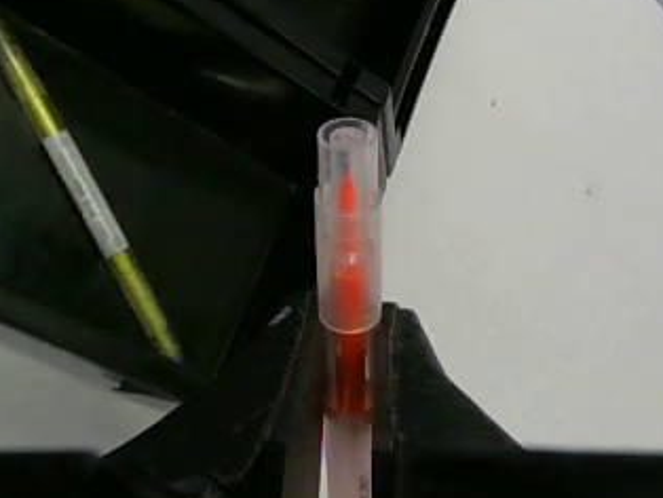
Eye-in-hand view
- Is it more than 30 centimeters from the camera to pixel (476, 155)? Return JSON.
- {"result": true}
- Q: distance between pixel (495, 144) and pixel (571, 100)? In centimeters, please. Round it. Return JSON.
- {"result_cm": 7}
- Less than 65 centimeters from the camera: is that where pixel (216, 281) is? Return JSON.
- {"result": true}
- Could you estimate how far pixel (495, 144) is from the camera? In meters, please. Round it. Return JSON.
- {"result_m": 0.43}
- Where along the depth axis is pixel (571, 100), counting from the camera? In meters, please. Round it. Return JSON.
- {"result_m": 0.47}
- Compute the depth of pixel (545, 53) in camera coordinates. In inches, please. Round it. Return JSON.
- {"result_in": 18}
